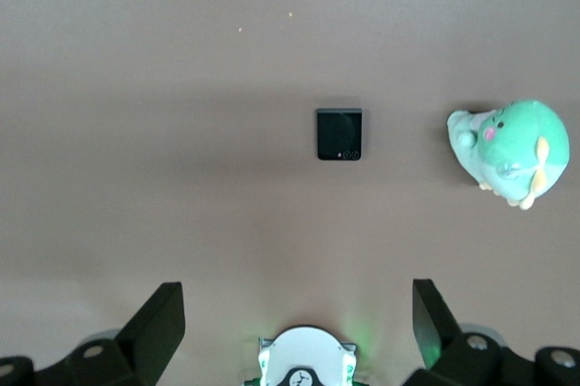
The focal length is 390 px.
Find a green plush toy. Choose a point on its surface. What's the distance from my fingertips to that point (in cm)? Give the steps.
Where the fingertips would meet: at (298, 288), depth ≈ 16.4 cm
Green plush toy: at (513, 149), depth ≈ 45.0 cm
Ahead = object depth - fingertip depth = 45.0 - 16.4 = 28.6 cm
Right of the fingertips ≈ 23.1 cm
Down from the fingertips ≈ -5.6 cm
Distance = √(ahead² + right² + down²) = √(28.6² + 23.1² + (-5.6)²) = 37.2 cm
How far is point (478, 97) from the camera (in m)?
0.601
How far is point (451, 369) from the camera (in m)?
0.093
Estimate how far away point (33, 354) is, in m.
0.797
